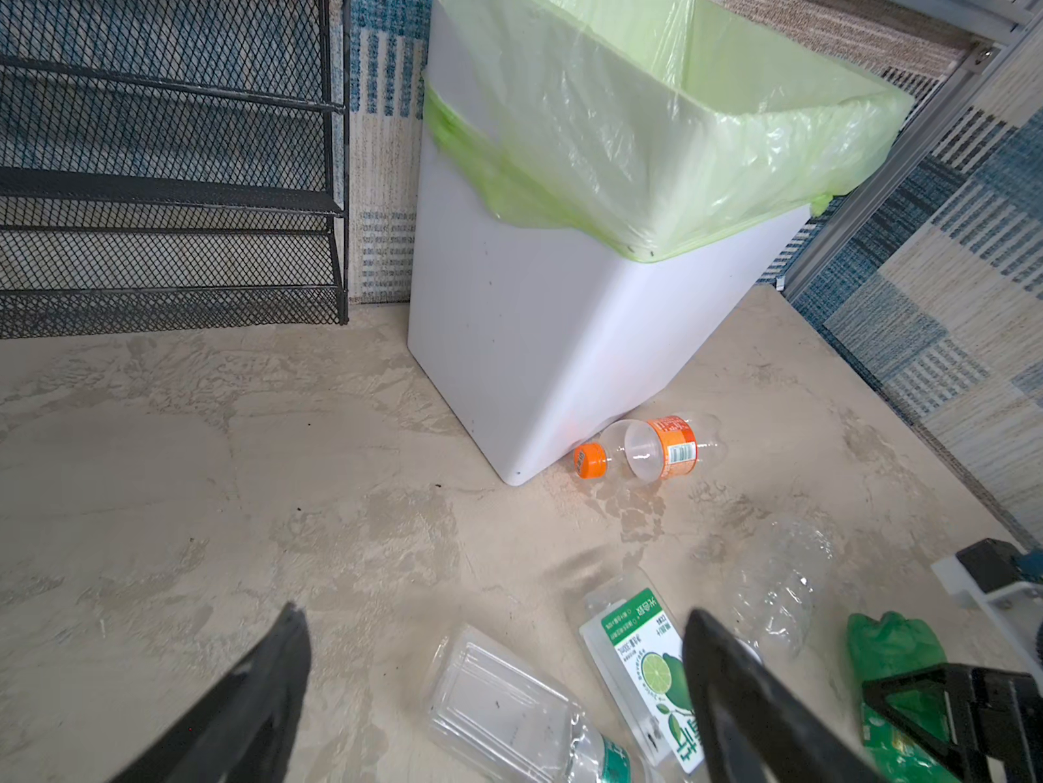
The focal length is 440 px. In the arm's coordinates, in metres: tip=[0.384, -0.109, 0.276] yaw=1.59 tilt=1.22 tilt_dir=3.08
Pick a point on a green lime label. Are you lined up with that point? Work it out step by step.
Green lime label: pixel (639, 610)
Going straight down, the gripper lands at: (399, 751)
Error right in the picture ≈ 0.165 m
Error up in the picture ≈ 0.076 m
Picture right, in the arm's axes = (cos(yaw), sin(yaw)) = (cos(1.59), sin(1.59)) = (-0.019, 1.000)
Picture up, in the arm's axes = (-sin(yaw), cos(yaw)) = (-1.000, -0.019)
Move = error right × picture right + error up × picture up = 0.165 × (-0.019, 1.000) + 0.076 × (-1.000, -0.019) = (-0.079, 0.164) m
Goal = tip + move = (0.384, -0.109) + (-0.079, 0.164) = (0.305, 0.055) m
Distance to move = √((-0.079)² + 0.164²) = 0.182 m
Lined up (within 0.02 m)? 0.182 ≥ 0.02, so no
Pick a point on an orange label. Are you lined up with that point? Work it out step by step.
Orange label: pixel (678, 444)
Going straight down, the gripper lands at: (399, 751)
Error right in the picture ≈ 0.229 m
Error up in the picture ≈ 0.212 m
Picture right, in the arm's axes = (cos(yaw), sin(yaw)) = (cos(1.59), sin(1.59)) = (-0.019, 1.000)
Picture up, in the arm's axes = (-sin(yaw), cos(yaw)) = (-1.000, -0.019)
Move = error right × picture right + error up × picture up = 0.229 × (-0.019, 1.000) + 0.212 × (-1.000, -0.019) = (-0.216, 0.225) m
Goal = tip + move = (0.384, -0.109) + (-0.216, 0.225) = (0.168, 0.116) m
Distance to move = √((-0.216)² + 0.225²) = 0.312 m
Lined up (within 0.02 m)? 0.312 ≥ 0.02, so no
